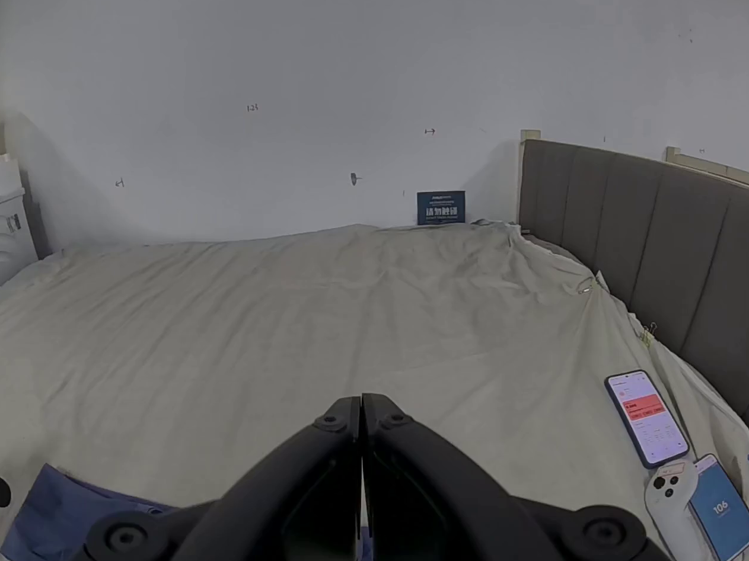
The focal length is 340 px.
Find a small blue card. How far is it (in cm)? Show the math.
Pixel: (435, 205)
Edges: (417, 208), (464, 207)
Size in the image = √((464 - 417)² + (208 - 207)²) = 47 px
True size ≈ 17.5 cm
Depth = focal length · true size / size in the image = 340 · 17.5 / 47 = 126.6 cm
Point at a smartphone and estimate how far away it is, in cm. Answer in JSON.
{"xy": [641, 398], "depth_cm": 34.2}
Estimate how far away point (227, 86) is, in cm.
103.2
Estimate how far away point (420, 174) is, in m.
1.155
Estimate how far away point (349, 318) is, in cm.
63.0
